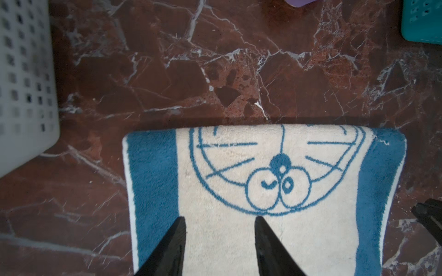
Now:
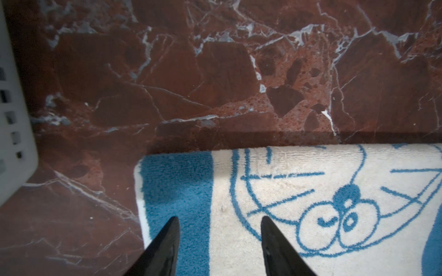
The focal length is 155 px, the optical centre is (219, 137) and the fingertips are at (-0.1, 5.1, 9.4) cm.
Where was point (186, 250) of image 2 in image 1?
[160, 207]
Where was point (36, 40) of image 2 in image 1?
[67, 61]
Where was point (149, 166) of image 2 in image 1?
[134, 137]
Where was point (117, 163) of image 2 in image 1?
[112, 140]
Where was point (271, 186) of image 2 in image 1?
[220, 153]
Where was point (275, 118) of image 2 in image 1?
[222, 107]
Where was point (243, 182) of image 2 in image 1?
[198, 149]
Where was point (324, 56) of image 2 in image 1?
[250, 67]
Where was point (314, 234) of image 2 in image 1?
[261, 195]
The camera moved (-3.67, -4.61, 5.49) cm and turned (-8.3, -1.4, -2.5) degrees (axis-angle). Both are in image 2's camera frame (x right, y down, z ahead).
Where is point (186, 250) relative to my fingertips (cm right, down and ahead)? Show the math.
In image 1: (160, 207)
Lens distortion: small
Without the rotation = (160, 207) rotated by (8.3, 1.4, 2.5) degrees = (165, 179)
Disparity in y = 179 − 250 = -71 px
Pixels from centre = 179 − 137 = 42 px
Depth = (focal length × move down − pixels from centre × move ahead) / disparity = (155 × (-4.61) − 42 × 5.49) / (-71) = (-714.55 − 230.58) / (-71) = -945.13 / (-71) = 13.3 cm
Right of the camera ≈ -2.8 cm
Down from the camera ≈ 9.1 cm
Offset = (right, down, depth) − fingertips = (-2.8, 9.1, 13.3) − (-0.1, 5.1, 9.4) = (-2.7, 4.0, 3.9) cm
If I closed now, would that point be between the fingertips? no
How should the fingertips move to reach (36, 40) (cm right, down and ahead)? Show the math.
In image 1: (67, 61)
Lens distortion: small
Without the rotation = (67, 61) rotated by (8.3, 1.4, 2.5) degrees = (65, 26)
Disparity in x = 65 − 36 = 29 px
Pixels from centre = 65 − 219 = -154 px
Depth = (focal length × move right − pixels from centre × move ahead) / disparity = (155 × (-3.67) − (-154) × 5.49) / 29 = (-568.85 − (-845.46)) / 29 = 276.61 / 29 = 9.5 cm
Right of the camera ≈ -11.3 cm
Down from the camera ≈ -5.6 cm
Offset = (right, down, depth) − fingertips = (-11.3, -5.6, 9.5) − (-0.1, 5.1, 9.4) = (-11.2, -10.7, 0.1) cm
If I closed now, would that point be between the fingertips? no
